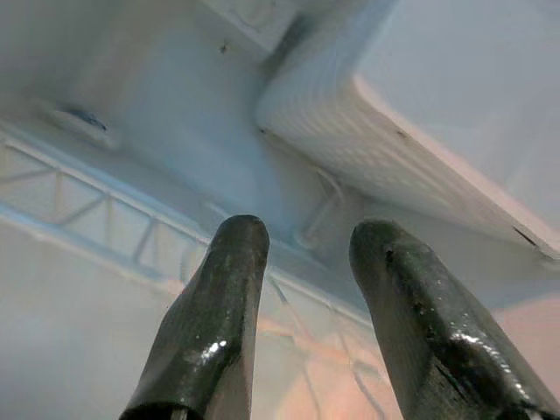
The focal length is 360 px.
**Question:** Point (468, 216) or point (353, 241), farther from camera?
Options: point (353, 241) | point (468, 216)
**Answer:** point (468, 216)

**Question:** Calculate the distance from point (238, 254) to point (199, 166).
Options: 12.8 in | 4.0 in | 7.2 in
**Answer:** 12.8 in

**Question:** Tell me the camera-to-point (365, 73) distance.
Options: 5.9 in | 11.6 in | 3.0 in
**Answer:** 5.9 in

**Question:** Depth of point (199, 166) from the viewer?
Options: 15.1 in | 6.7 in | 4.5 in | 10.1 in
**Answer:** 15.1 in

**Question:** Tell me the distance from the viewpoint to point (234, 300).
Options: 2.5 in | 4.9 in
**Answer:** 2.5 in

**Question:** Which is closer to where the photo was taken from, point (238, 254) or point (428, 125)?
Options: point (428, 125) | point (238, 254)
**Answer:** point (238, 254)

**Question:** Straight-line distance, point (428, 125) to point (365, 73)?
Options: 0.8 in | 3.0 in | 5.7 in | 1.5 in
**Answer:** 1.5 in

